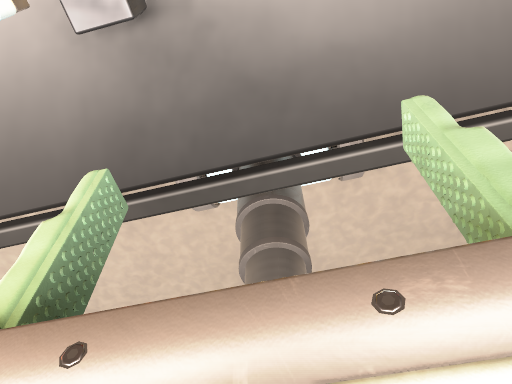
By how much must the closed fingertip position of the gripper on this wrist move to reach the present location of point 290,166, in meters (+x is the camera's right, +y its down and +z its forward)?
(0.051, -0.024, 0.430)

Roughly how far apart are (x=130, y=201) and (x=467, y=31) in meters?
0.523

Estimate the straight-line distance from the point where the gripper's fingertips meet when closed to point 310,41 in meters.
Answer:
0.405

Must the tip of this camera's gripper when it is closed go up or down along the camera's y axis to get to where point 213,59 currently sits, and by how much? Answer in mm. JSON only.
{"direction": "up", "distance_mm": 160}

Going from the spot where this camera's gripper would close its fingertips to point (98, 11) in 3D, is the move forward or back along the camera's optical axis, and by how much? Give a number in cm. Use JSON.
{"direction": "forward", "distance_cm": 26.9}

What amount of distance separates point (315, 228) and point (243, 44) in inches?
49.50

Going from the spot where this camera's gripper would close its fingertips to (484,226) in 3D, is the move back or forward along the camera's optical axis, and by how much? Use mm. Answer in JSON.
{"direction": "back", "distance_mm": 59}

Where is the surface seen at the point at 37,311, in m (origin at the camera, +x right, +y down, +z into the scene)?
(-0.055, 0.030, 0.101)

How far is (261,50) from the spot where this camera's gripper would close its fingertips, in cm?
39.9

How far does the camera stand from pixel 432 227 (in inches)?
66.65

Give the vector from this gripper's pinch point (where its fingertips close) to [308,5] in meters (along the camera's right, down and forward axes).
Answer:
(0.065, -0.214, 0.332)

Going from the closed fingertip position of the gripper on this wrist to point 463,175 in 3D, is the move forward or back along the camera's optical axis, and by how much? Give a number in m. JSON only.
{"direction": "back", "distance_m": 0.053}

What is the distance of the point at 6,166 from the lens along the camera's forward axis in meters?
0.605

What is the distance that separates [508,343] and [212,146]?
1.826ft

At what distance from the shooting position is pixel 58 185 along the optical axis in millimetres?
626

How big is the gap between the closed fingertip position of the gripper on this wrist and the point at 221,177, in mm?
452

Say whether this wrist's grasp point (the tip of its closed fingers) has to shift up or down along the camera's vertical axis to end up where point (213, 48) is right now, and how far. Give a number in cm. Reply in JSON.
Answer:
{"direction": "up", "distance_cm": 17.2}

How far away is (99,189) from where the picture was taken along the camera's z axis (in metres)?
0.143

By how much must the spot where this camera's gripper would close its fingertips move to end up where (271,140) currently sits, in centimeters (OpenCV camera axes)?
(2.4, -6.3, 43.4)

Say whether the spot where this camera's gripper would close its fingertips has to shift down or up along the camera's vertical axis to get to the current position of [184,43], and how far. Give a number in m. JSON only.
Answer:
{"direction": "up", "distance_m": 0.177}
